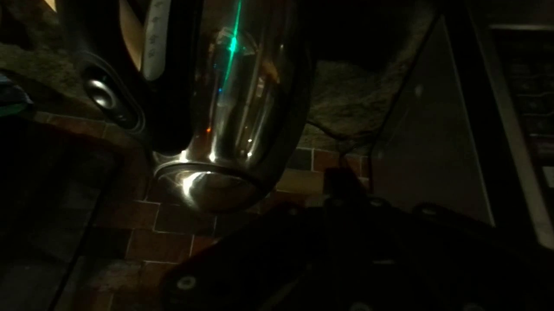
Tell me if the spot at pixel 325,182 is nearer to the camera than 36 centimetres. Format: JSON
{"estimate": true}
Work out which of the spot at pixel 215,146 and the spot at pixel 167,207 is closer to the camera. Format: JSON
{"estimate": "spot at pixel 215,146"}
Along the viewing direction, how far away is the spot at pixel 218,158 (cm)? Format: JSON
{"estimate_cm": 22.1}
